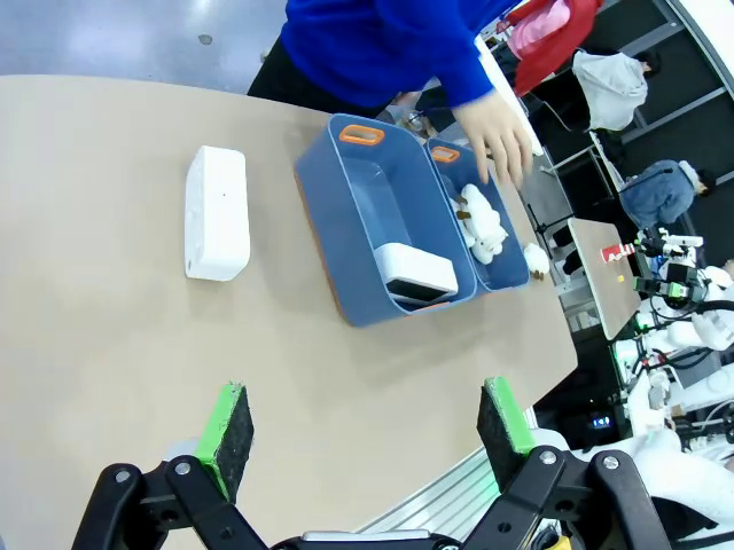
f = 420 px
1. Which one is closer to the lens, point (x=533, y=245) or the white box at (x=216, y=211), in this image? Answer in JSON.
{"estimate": "white box at (x=216, y=211)"}
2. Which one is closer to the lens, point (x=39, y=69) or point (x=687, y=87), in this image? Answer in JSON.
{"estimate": "point (x=39, y=69)"}
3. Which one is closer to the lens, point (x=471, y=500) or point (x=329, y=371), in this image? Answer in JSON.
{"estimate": "point (x=329, y=371)"}
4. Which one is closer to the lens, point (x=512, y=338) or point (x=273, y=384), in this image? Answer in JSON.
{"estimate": "point (x=273, y=384)"}
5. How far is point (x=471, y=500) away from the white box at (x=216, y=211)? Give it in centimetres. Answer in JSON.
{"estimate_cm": 76.6}
